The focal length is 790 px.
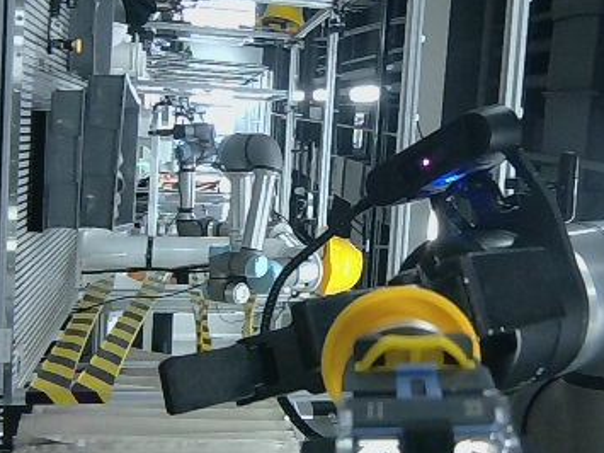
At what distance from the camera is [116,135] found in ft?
6.706

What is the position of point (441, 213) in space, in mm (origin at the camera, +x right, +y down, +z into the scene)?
(71, -6, 398)

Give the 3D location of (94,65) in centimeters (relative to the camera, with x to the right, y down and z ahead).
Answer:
(-61.9, -48.2, 239.5)

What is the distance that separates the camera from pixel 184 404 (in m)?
0.319

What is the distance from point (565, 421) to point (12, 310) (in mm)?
1668

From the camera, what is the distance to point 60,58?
2.214m

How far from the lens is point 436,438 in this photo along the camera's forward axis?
13.0 centimetres

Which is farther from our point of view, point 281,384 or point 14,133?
point 14,133

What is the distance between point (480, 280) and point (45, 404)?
6.275 ft

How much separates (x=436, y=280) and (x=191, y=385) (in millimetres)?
110

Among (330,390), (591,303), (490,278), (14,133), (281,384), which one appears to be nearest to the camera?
(330,390)

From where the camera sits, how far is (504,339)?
1.050ft

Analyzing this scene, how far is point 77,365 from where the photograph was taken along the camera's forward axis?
2.193 meters

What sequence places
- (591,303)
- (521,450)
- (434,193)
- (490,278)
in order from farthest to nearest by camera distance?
(434,193)
(591,303)
(490,278)
(521,450)

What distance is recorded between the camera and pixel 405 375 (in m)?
0.156

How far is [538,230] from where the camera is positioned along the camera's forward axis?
0.349 meters

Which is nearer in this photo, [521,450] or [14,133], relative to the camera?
[521,450]

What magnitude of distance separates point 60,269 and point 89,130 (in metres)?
0.744

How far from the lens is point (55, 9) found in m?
2.153

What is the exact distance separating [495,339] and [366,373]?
0.177m

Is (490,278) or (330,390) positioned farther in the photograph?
(490,278)

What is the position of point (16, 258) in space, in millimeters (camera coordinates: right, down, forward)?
(-668, 73, 1905)

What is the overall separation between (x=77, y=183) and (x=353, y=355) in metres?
1.956
